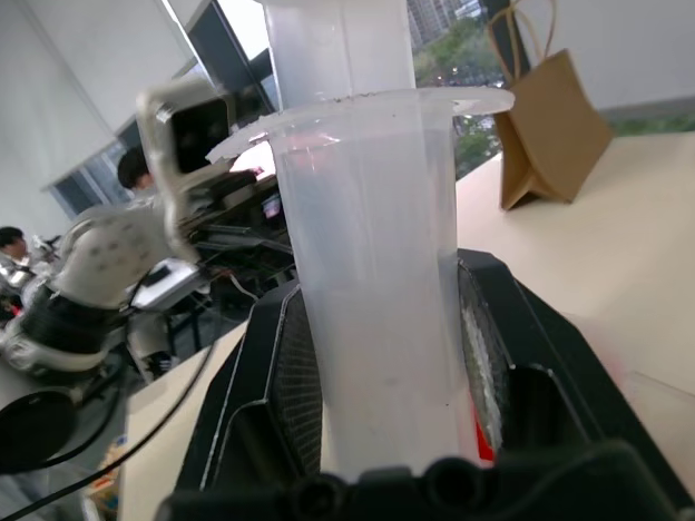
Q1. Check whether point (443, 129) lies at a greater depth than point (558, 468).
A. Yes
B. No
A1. A

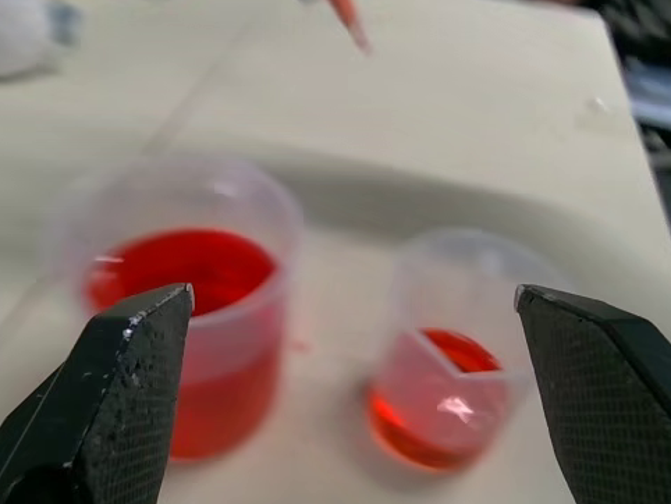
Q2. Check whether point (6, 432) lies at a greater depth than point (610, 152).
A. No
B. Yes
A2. A

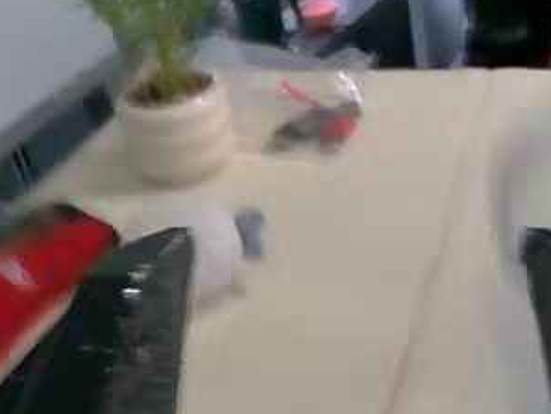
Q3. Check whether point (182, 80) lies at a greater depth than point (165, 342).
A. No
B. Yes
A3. B

